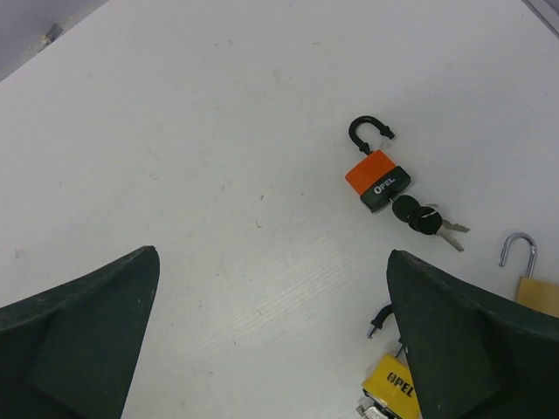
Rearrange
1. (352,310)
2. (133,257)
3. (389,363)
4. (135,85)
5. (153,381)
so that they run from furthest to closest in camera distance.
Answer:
(135,85) → (153,381) → (352,310) → (389,363) → (133,257)

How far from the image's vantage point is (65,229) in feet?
1.49

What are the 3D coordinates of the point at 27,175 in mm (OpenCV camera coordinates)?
(-329, -45, 490)

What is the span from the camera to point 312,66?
15.90 inches

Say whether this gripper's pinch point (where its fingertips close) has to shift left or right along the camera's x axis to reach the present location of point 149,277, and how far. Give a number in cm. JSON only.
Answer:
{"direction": "left", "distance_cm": 4.4}

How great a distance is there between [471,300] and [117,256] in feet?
1.34

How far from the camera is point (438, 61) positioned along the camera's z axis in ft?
1.20

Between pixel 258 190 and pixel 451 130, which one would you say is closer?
pixel 451 130

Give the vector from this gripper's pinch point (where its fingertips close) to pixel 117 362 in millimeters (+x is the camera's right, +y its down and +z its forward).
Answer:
(-44, 27, -39)

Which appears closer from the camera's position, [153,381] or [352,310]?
[352,310]

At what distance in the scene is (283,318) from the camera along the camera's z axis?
0.36 m

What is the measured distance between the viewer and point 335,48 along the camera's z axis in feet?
1.31

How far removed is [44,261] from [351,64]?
42.3 centimetres

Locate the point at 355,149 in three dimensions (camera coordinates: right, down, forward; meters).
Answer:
(0.074, -0.059, 0.373)

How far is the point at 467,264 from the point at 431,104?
15.3 centimetres

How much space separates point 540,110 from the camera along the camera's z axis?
33.2cm

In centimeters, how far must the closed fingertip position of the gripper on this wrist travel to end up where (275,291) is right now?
22.8

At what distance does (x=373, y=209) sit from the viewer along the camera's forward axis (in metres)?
0.35

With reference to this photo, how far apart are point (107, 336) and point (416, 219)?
278mm

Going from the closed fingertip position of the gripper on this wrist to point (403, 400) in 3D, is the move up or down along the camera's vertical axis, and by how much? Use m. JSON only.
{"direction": "down", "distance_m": 0.131}

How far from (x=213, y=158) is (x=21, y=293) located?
0.956 ft

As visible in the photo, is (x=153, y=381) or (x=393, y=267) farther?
(x=153, y=381)

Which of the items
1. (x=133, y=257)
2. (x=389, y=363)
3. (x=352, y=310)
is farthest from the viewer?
(x=352, y=310)

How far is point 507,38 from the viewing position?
0.35m

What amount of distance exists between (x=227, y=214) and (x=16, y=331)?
331 mm

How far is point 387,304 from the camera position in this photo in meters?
0.34

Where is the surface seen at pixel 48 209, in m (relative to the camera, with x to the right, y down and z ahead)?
(-0.288, -0.001, 0.469)
